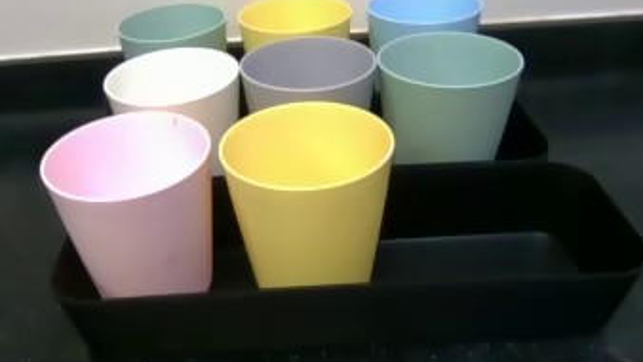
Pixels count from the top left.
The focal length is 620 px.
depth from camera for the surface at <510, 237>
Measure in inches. Roughly 14.6 in from the viewpoint.
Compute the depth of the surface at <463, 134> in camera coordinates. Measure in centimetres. The camera is 37.2 cm from the surface at <463, 134>.
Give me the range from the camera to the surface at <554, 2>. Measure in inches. It's 22.8 in away.
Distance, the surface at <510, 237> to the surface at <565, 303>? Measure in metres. Best guess: 0.082 m.
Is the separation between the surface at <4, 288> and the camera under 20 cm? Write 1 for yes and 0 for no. 0
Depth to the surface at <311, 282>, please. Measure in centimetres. Its depth is about 29.5 cm.
